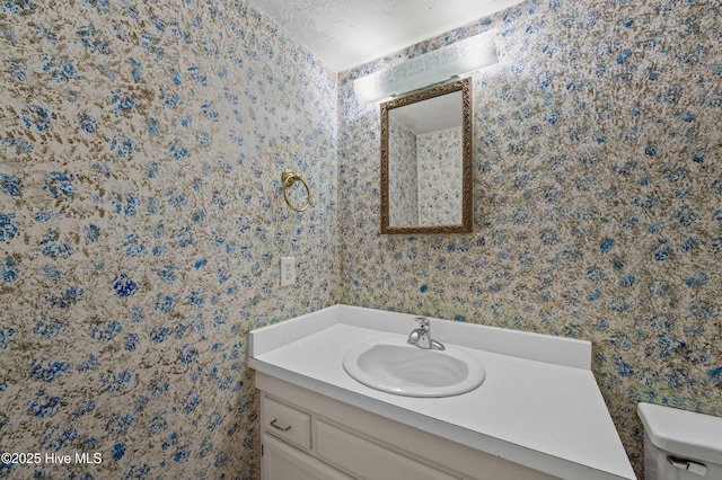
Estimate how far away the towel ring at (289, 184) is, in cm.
135.9
